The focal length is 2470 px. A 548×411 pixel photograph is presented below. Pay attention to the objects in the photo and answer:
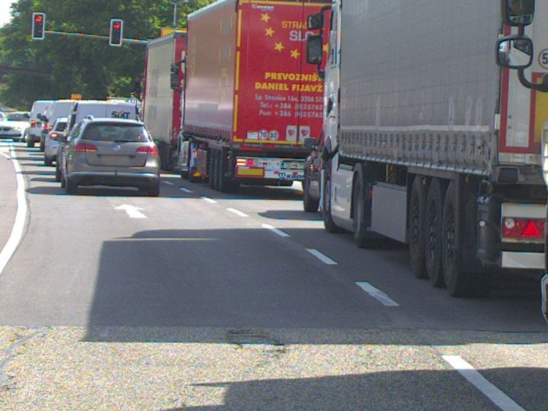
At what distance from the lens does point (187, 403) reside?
43.9 ft

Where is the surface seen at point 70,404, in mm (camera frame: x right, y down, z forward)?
(-1092, 1058, 13226)

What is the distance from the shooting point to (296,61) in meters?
48.0

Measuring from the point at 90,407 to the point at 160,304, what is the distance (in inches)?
283

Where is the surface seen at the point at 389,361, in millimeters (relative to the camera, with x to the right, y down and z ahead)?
(745, 1004, 16023)

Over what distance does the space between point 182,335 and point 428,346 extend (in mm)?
1788

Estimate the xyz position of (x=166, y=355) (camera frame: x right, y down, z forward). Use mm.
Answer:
(-695, 965, 16008)

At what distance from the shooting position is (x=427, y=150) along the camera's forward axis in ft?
80.4

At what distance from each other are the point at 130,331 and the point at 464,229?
5.30 meters

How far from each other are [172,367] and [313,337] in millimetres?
2449

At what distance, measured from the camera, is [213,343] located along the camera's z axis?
16.9m

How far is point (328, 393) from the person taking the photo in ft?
46.1

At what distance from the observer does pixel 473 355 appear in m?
16.6

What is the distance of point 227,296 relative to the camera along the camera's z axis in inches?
835

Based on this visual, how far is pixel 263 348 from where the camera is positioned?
54.9 feet

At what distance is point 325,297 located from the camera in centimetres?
2130

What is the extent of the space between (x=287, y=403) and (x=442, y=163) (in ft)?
32.5
